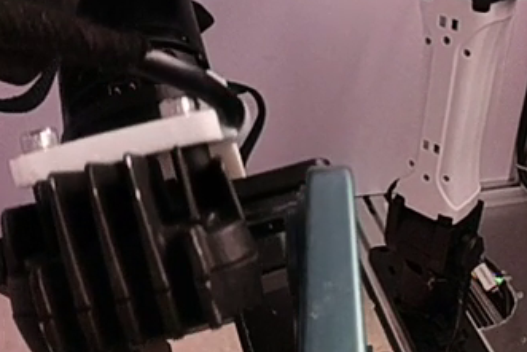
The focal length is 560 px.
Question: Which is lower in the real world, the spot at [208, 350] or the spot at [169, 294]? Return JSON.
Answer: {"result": "spot at [208, 350]"}

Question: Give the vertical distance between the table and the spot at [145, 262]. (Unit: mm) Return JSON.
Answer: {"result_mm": 382}

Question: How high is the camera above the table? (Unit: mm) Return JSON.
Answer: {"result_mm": 428}

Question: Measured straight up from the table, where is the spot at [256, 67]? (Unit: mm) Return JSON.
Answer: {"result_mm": 190}

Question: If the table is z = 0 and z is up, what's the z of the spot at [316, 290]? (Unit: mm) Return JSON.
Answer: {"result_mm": 379}

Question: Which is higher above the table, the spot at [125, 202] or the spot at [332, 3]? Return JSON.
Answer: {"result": "spot at [125, 202]"}

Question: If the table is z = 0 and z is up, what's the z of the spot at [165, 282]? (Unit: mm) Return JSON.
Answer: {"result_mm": 382}

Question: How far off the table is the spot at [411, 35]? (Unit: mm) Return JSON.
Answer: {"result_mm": 225}

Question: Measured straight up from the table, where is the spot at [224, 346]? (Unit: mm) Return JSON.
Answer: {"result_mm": 0}

